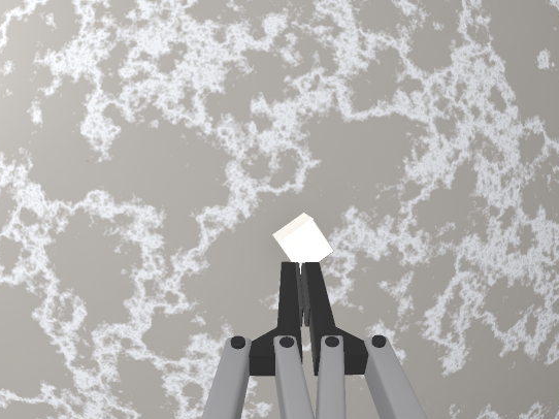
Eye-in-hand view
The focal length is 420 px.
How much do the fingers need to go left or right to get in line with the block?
The arm's lateral step to align the jaws with the block is 0.6 cm to the right.
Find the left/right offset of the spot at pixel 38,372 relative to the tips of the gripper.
Laterally, the spot at pixel 38,372 lies away from the gripper tips by 17.9 cm to the left.
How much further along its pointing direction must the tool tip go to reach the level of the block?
The forward offset of the block from the gripper's fingertips along the approach axis is 6.6 cm.
